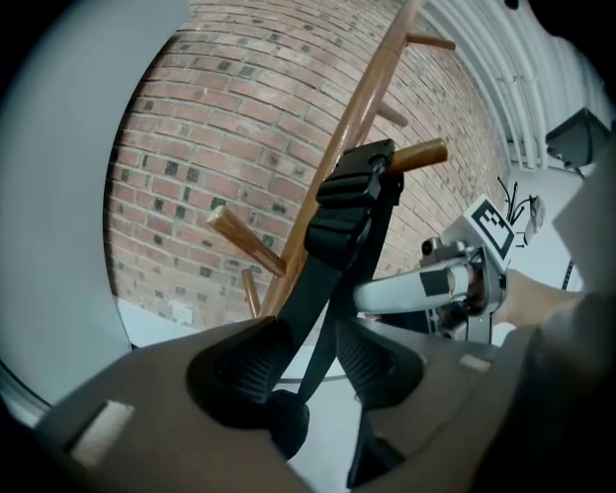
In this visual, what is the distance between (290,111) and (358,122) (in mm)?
359

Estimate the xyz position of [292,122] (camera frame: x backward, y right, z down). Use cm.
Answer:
(-35.0, -4.4, -35.6)

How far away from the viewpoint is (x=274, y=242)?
1.551 ft

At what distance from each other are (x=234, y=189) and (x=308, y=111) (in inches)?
12.48

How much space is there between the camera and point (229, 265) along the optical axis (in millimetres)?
465

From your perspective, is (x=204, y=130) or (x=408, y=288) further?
(x=204, y=130)

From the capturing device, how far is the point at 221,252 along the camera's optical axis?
1.454 feet

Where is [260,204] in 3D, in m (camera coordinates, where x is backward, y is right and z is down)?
(-0.419, -0.140, -0.126)

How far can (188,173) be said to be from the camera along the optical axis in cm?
33.3

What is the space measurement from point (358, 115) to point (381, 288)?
0.164 meters

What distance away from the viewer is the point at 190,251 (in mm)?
414

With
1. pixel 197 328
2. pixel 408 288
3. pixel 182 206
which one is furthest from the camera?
pixel 197 328

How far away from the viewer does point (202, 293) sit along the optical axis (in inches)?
18.79

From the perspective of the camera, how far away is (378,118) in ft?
1.266

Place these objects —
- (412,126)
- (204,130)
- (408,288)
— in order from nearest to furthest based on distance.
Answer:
(408,288), (204,130), (412,126)

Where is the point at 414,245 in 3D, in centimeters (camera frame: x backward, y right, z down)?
(-62.7, 51.2, -0.5)

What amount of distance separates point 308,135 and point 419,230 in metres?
0.621

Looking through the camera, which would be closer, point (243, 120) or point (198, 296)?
point (243, 120)

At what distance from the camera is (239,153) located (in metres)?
0.353

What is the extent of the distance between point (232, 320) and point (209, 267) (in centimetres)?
26.6

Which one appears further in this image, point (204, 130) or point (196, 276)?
point (196, 276)

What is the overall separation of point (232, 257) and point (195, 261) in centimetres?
13.6

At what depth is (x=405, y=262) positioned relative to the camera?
2.137 feet
